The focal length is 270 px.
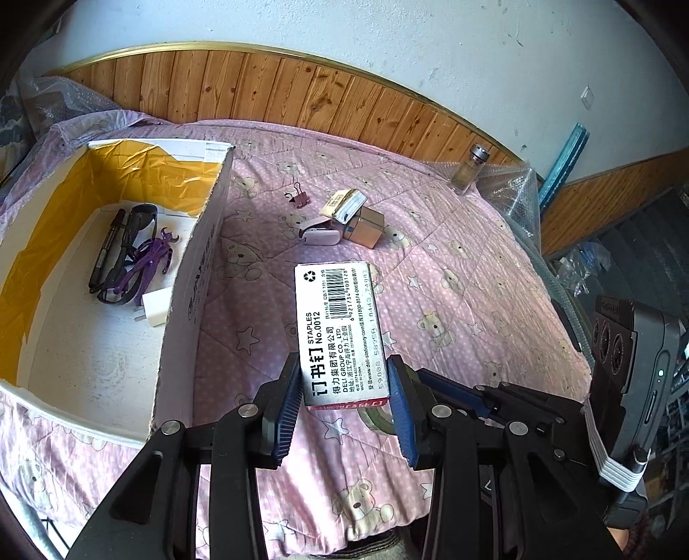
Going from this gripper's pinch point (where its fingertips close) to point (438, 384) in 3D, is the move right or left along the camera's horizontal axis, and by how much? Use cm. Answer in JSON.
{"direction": "right", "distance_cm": 6.2}

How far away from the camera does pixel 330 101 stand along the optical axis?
1.851 feet

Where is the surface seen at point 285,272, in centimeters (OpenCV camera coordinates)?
(-7.4, -2.6, 33.0)

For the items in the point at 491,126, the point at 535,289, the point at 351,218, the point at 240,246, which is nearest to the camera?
the point at 240,246

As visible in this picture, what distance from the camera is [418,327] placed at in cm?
35.4

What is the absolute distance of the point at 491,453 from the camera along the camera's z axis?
0.202ft

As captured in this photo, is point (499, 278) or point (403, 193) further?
point (403, 193)

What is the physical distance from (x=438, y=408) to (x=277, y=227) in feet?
1.142

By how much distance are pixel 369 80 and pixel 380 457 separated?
777mm

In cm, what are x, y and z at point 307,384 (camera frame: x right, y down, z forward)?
(-1.5, 3.9, 10.7)

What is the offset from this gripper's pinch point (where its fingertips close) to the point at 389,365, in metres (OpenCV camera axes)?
(0.020, -0.002, -0.018)

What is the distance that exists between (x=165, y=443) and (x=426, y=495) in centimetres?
26.9

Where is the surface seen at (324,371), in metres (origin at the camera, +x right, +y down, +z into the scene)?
(-0.008, 0.033, 0.108)

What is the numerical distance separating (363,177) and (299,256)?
0.329 meters

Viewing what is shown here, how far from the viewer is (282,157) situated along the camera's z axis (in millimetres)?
514

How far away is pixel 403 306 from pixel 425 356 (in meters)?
0.077

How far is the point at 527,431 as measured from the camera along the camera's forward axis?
6.0cm

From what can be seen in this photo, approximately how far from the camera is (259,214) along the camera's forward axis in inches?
14.77

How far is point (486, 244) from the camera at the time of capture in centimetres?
61.8

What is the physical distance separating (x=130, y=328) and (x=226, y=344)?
112 mm

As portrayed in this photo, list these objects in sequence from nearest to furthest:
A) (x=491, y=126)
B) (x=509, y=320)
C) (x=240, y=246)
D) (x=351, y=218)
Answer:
(x=240, y=246) < (x=351, y=218) < (x=509, y=320) < (x=491, y=126)

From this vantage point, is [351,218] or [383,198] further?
[383,198]

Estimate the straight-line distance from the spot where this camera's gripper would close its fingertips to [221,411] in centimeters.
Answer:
15.2

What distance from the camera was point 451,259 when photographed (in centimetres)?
48.8

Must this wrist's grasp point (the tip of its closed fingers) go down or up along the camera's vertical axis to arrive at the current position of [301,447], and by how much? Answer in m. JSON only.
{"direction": "down", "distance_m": 0.103}

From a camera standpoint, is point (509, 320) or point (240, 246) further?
point (509, 320)

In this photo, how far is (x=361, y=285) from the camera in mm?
128
